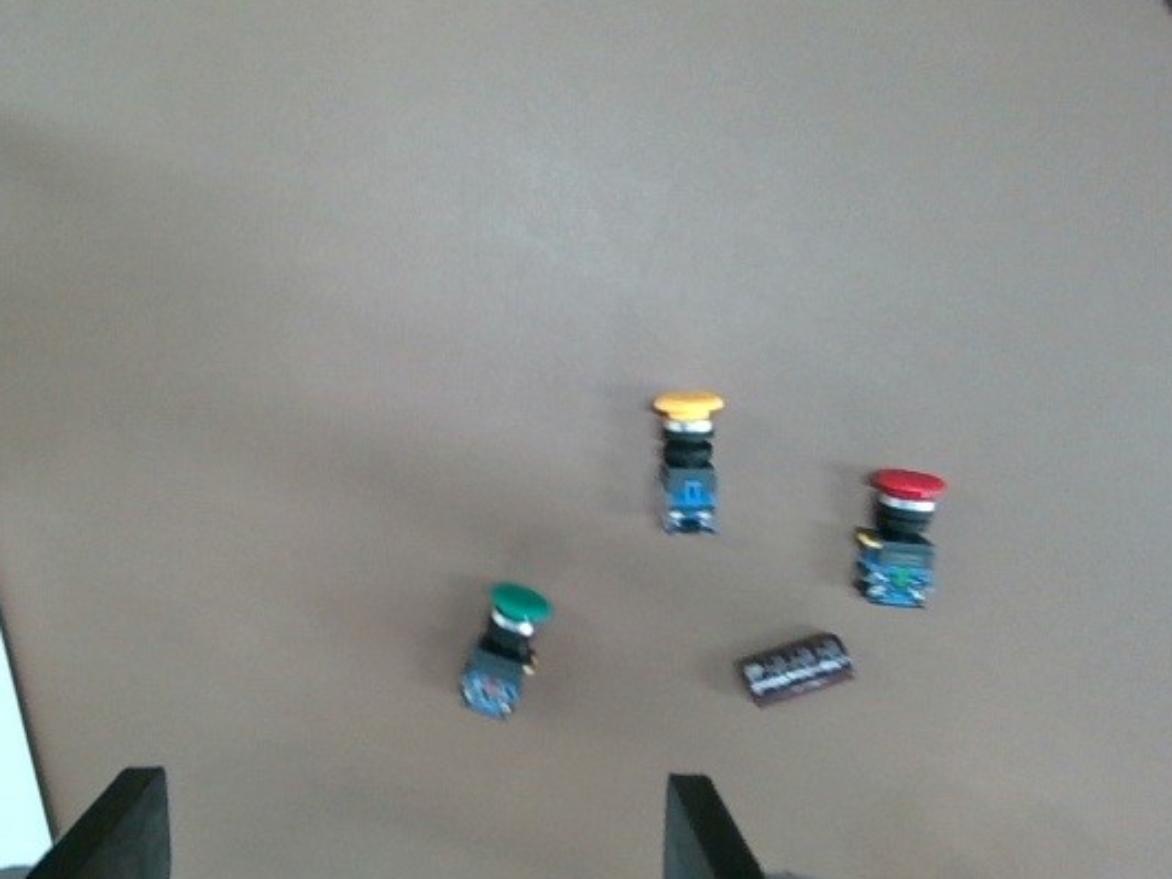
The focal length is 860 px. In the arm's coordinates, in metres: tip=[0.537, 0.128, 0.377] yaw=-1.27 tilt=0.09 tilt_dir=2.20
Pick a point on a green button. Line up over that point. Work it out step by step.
Green button: at (523, 604)
Where the gripper would land: (511, 492)
Gap right in the image ≈ 0.008 m
Gap up in the image ≈ -0.064 m
Image right, in the arm's axes = (cos(yaw), sin(yaw)) = (cos(-1.27), sin(-1.27)) = (0.296, -0.955)
Image up, in the arm's axes = (-sin(yaw), cos(yaw)) = (0.955, 0.296)
Move = gap right * image right + gap up * image up = 0.008 * (0.296, -0.955) + (-0.064) * (0.955, 0.296) = (-0.059, -0.027) m
Target = tip + move = (0.537, 0.128) + (-0.059, -0.027) = (0.478, 0.101) m
Distance to move = sqrt((-0.059)^2 + (-0.027)^2) = 0.065 m
Already lined up (within 0.02 m)? 0.065 >= 0.02, so no
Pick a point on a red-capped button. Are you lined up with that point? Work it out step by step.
Red-capped button: at (904, 483)
Where the gripper would land: (511, 492)
Gap right in the image ≈ 0.230 m
Gap up in the image ≈ 0.010 m
Image right, in the arm's axes = (cos(yaw), sin(yaw)) = (cos(-1.27), sin(-1.27)) = (0.296, -0.955)
Image up, in the arm's axes = (-sin(yaw), cos(yaw)) = (0.955, 0.296)
Move = gap right * image right + gap up * image up = 0.230 * (0.296, -0.955) + 0.010 * (0.955, 0.296) = (0.078, -0.217) m
Target = tip + move = (0.537, 0.128) + (0.078, -0.217) = (0.615, -0.089) m
Distance to move = sqrt(0.078^2 + (-0.217)^2) = 0.231 m
Lined up (within 0.02 m)? 0.231 >= 0.02, so no
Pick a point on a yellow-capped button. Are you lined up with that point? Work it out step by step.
Yellow-capped button: at (684, 406)
Where the gripper would land: (511, 492)
Gap right in the image ≈ 0.100 m
Gap up in the image ≈ 0.056 m
Image right, in the arm's axes = (cos(yaw), sin(yaw)) = (cos(-1.27), sin(-1.27)) = (0.296, -0.955)
Image up, in the arm's axes = (-sin(yaw), cos(yaw)) = (0.955, 0.296)
Move = gap right * image right + gap up * image up = 0.100 * (0.296, -0.955) + 0.056 * (0.955, 0.296) = (0.083, -0.079) m
Target = tip + move = (0.537, 0.128) + (0.083, -0.079) = (0.620, 0.049) m
Distance to move = sqrt(0.083^2 + (-0.079)^2) = 0.115 m
Lined up (within 0.02 m)? 0.115 >= 0.02, so no
